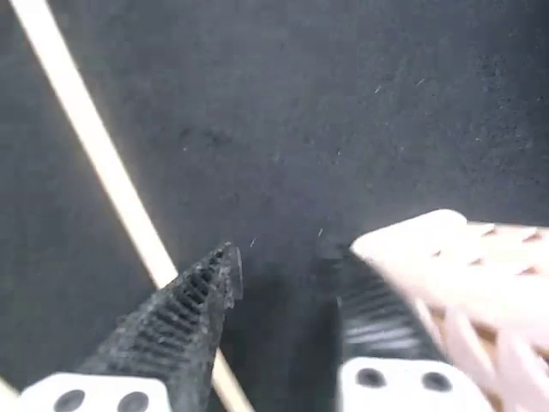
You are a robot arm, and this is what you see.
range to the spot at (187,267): 5.2 inches
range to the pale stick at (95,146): 4.7 inches
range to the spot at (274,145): 5.6 inches
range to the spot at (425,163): 6.5 inches
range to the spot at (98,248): 4.8 inches
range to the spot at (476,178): 6.9 inches
